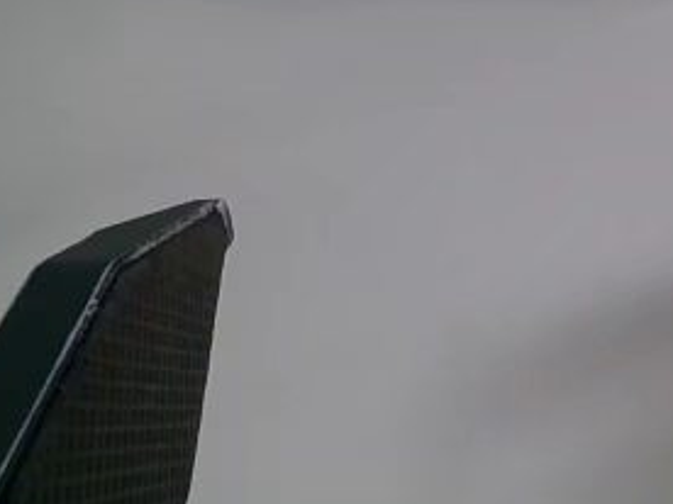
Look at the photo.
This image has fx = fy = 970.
Question: Depth of pixel (93, 502) from the viewer? Use centimetres. Return JSON.
Answer: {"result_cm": 7.1}

Question: Compared with pixel (101, 351), is pixel (198, 247) closer to the camera? Return JSON.
Answer: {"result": false}

Question: Depth to pixel (196, 329), please. Use centimetres. Return JSON.
Answer: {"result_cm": 9.2}

Question: Find the depth of pixel (142, 473). Use centimetres. Return JSON.
Answer: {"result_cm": 7.9}

Question: What's the camera depth reading for pixel (159, 371)? Use centimetres. Return JSON.
Answer: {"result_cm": 8.2}

Question: How far does pixel (167, 441) lie from the point of view of this shot? Use centimetres. Return JSON.
Answer: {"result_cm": 8.5}

Question: Could you tell me how far apart pixel (159, 371) and pixel (198, 247) really are? Use centimetres. Return JSON.
Answer: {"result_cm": 1.5}

